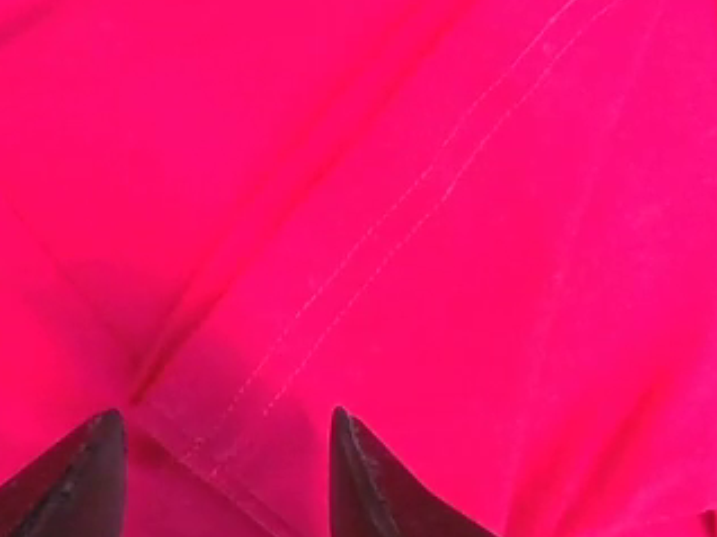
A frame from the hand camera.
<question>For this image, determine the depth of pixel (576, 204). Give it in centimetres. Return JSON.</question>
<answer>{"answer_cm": 20.1}</answer>
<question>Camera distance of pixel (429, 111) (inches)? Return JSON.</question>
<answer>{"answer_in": 7.2}</answer>
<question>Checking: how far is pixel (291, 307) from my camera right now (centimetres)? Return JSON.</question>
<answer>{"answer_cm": 17.3}</answer>
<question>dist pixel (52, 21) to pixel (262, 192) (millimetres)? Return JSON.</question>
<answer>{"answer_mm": 51}</answer>
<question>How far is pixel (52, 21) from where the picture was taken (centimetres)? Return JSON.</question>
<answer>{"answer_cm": 13.9}</answer>
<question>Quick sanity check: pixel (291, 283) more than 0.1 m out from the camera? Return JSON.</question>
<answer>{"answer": true}</answer>
